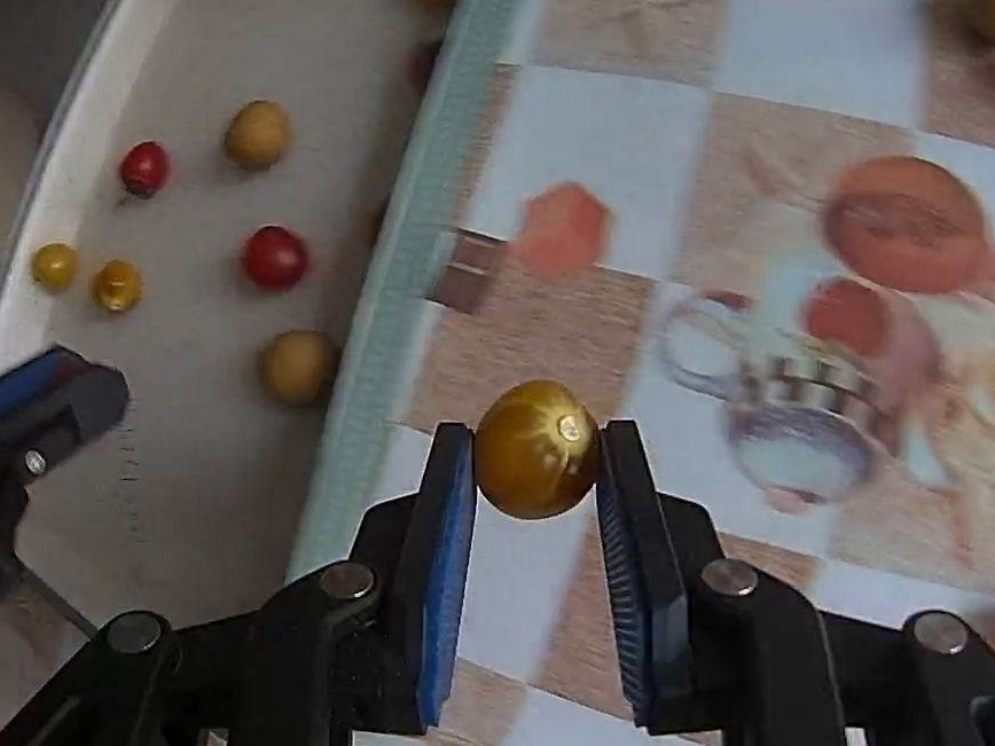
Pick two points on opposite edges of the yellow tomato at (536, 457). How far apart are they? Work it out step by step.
Actual size ≈ 2.4 cm
Edge pixels: (536, 379), (536, 520)
Size in pixels = 520 - 379 = 141 px
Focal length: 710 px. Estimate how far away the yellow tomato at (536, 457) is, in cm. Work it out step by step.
Depth = focal length * actual size / size in pixels = 710 * 2.4 / 141 = 12.1 cm
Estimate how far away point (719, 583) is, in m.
0.074
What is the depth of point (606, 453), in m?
0.109
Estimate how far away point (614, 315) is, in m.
0.205
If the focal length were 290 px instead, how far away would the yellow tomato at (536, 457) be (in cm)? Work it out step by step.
Depth = focal length * actual size / size in pixels = 290 * 2.4 / 141 = 4.9 cm
